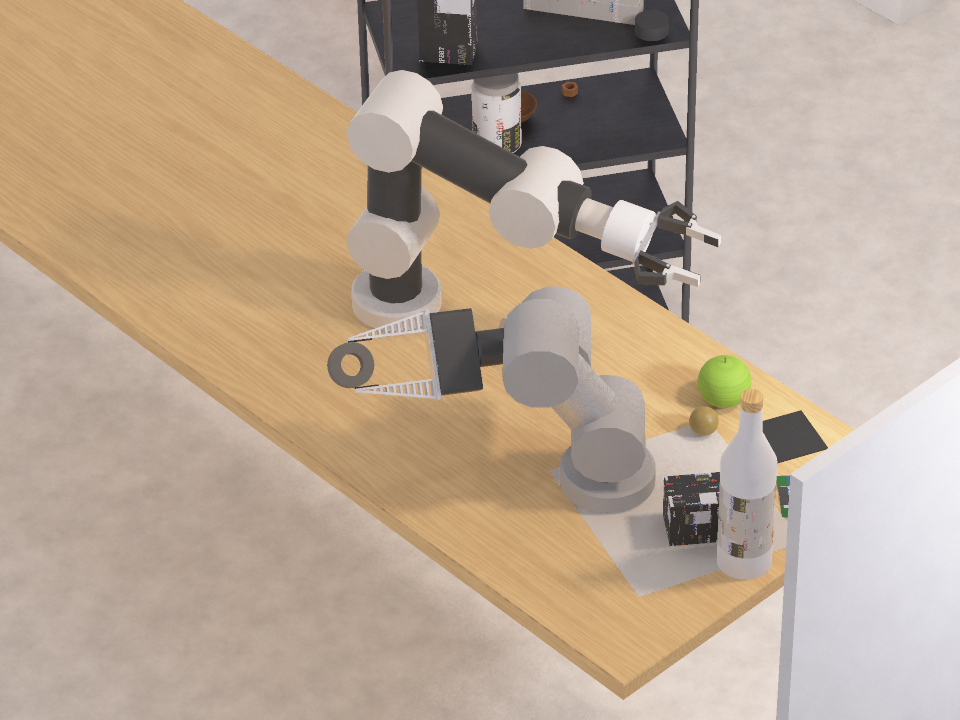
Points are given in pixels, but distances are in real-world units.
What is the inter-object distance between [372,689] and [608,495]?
892mm

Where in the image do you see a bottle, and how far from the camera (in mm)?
[747, 496], 4554 mm

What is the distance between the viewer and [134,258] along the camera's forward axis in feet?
17.111

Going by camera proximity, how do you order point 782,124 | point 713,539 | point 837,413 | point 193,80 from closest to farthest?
1. point 713,539
2. point 193,80
3. point 837,413
4. point 782,124

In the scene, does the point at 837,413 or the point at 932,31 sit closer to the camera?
the point at 837,413

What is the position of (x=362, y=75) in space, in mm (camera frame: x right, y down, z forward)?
(-203, -492, 5856)

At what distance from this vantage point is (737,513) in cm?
457.8

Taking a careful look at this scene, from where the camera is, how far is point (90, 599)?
565.1cm

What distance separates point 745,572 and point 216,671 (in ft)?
3.935

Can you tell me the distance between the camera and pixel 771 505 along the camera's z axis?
4.586 metres

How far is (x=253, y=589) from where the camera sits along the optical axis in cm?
566.3

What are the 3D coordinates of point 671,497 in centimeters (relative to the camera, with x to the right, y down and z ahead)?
(26.4, 19.0, 467.4)

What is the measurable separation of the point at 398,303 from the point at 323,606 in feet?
2.498

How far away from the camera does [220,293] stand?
5.147m

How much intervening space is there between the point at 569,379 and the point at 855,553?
61.8 cm

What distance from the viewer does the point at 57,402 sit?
6.034 m

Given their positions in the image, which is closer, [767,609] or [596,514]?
[596,514]

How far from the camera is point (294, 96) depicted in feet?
18.150

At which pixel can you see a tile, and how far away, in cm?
(792, 436), 487.3 cm
